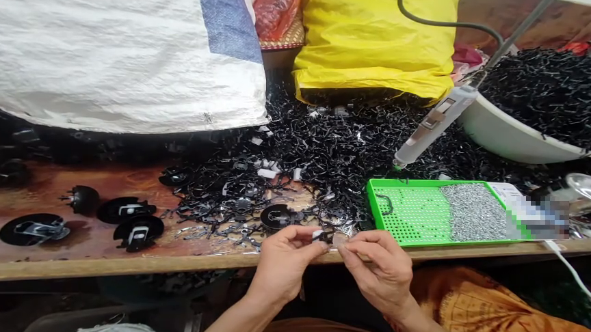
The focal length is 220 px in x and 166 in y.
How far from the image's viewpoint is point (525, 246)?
0.32m

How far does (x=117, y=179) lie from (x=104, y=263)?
169 millimetres

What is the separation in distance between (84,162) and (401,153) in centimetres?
53.2

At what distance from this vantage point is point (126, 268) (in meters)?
0.29

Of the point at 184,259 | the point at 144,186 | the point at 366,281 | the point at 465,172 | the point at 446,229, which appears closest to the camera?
the point at 366,281

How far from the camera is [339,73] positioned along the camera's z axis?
0.41 meters

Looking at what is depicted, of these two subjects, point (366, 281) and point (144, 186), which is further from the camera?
point (144, 186)

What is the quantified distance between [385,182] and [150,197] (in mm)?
385

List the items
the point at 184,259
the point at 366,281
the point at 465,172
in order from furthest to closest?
1. the point at 465,172
2. the point at 184,259
3. the point at 366,281

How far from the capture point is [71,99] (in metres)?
0.29

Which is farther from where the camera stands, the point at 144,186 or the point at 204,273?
the point at 204,273

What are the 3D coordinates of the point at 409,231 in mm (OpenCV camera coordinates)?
(185, 140, 329)

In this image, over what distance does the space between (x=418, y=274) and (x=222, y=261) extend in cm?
76.6

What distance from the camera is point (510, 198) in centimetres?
36.4

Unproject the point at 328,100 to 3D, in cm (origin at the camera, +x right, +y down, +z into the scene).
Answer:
(7.5, -18.9, 47.1)

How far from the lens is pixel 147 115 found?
1.030ft

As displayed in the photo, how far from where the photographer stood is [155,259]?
29.6 centimetres

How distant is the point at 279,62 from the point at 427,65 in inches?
13.87

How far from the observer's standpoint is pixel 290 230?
0.878 feet

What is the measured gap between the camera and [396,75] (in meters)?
0.41

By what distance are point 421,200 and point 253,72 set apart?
418 millimetres

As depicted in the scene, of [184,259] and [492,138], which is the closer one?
[184,259]

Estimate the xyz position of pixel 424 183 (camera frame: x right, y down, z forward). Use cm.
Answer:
(24.3, 4.4, 38.2)
